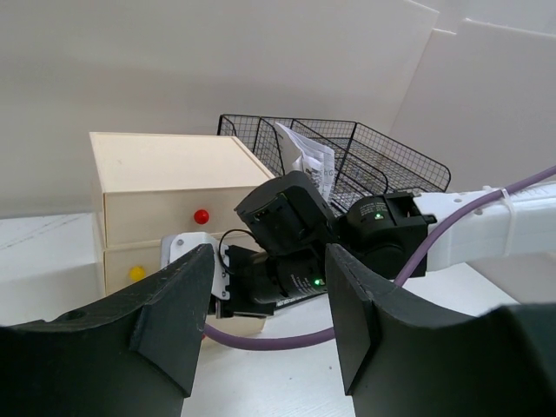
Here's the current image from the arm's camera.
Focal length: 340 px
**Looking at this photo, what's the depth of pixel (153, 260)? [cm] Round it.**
The z-distance from the camera to pixel (153, 260) is 44 centimetres.

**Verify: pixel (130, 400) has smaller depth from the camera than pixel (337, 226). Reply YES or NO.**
YES.

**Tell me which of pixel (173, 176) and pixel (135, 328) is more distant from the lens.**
Given pixel (173, 176) and pixel (135, 328), the farther one from the lens is pixel (173, 176).

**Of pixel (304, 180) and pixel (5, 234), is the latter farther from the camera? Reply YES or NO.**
YES.

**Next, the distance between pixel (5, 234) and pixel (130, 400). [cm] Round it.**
Measured point to point, pixel (5, 234) and pixel (130, 400) are 69 centimetres apart.

